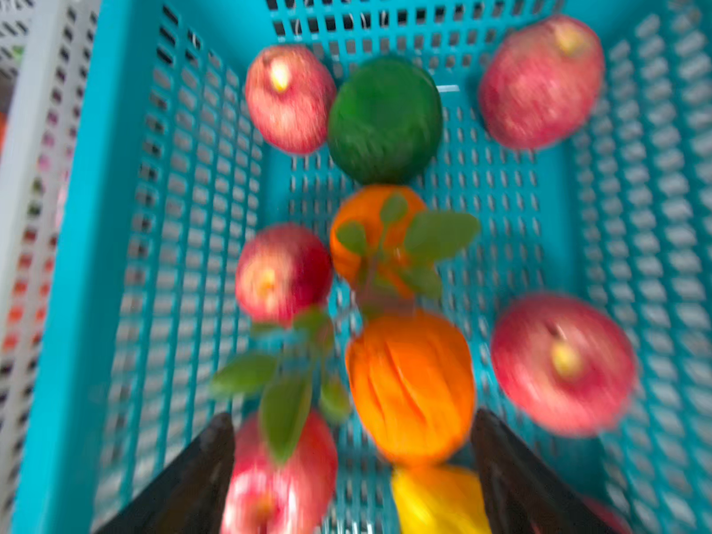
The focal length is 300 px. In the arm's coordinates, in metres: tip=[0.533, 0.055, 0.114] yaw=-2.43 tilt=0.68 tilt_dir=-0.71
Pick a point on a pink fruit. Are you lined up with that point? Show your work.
Pink fruit: at (540, 86)
Where the gripper would land, going straight down: (363, 395)
Offset right in the image ≈ 0.093 m
Offset up in the image ≈ 0.143 m
Image right, in the arm's axes = (cos(yaw), sin(yaw)) = (cos(-2.43), sin(-2.43)) = (-0.757, -0.653)
Image up, in the arm's axes = (-sin(yaw), cos(yaw)) = (0.653, -0.757)
Move = offset right * image right + offset up * image up = 0.093 * (-0.757, -0.653) + 0.143 * (0.653, -0.757) = (0.023, -0.169) m
Target = tip + move = (0.533, 0.055) + (0.023, -0.169) = (0.556, -0.114) m
Length of the move = sqrt(0.023^2 + (-0.169)^2) = 0.171 m
Lined up (within 0.02 m)? 0.171 >= 0.02, so no
